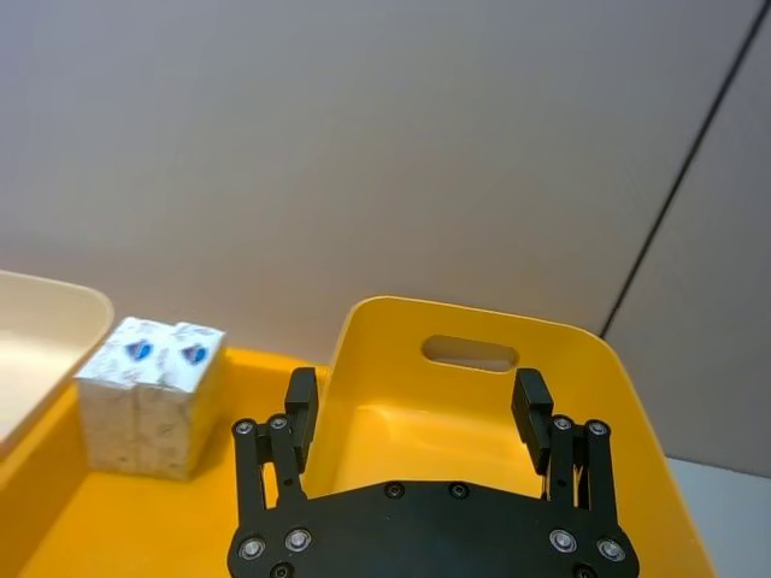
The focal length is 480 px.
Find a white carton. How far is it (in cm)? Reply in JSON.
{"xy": [124, 361], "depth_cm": 30.4}
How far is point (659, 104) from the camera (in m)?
0.273
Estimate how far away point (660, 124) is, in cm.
27.9
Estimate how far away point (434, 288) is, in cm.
37.3
